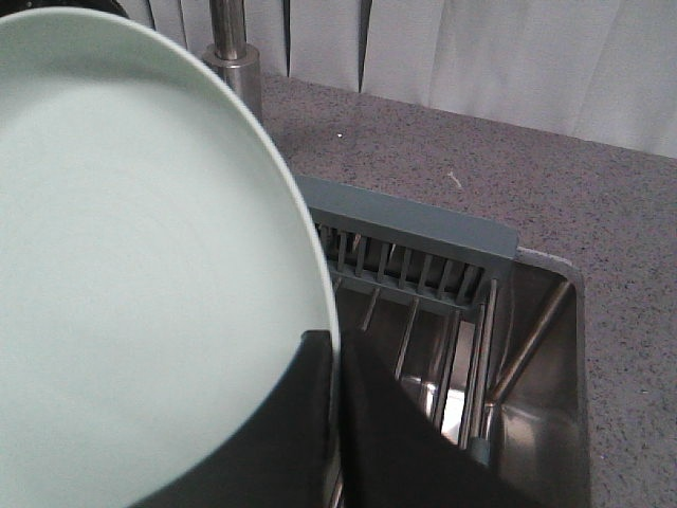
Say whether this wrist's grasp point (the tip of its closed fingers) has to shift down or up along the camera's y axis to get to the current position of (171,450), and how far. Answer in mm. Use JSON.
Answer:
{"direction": "down", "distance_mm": 32}

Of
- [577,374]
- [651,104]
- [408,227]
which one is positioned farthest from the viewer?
[651,104]

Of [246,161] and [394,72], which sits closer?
[246,161]

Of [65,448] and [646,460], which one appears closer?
[65,448]

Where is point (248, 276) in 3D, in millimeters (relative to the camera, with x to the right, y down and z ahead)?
(-25, 12, 147)

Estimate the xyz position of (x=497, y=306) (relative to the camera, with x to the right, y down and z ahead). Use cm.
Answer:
(12.5, 5.6, 41.0)

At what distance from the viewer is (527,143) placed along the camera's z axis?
50.6cm

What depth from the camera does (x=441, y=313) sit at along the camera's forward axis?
410 mm

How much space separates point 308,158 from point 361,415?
1.333 feet

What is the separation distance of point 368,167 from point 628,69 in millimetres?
242

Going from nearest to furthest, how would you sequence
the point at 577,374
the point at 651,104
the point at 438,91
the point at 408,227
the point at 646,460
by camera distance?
the point at 646,460, the point at 577,374, the point at 408,227, the point at 651,104, the point at 438,91

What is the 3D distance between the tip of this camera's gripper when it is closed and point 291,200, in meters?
0.041

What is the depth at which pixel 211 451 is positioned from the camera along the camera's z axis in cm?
14.8

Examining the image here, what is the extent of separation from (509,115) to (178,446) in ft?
1.537

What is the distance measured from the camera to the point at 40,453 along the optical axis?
0.533ft

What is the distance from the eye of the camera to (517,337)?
388 millimetres

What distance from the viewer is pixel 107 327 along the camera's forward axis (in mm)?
164

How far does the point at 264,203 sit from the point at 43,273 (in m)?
0.084

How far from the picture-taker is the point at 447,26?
0.495m

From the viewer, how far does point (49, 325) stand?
0.170m

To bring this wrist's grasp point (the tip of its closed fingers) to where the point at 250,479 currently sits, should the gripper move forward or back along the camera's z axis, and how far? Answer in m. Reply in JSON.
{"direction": "back", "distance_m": 0.058}

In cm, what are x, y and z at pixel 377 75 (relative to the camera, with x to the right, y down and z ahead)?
(4.2, -16.4, 54.3)

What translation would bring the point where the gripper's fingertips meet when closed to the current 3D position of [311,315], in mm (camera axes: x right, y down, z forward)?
(-7, -9, 17)

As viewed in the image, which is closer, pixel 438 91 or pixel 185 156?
pixel 185 156

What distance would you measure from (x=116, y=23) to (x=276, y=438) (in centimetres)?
11.8

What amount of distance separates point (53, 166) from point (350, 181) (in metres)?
0.303

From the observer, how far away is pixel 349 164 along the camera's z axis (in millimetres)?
472
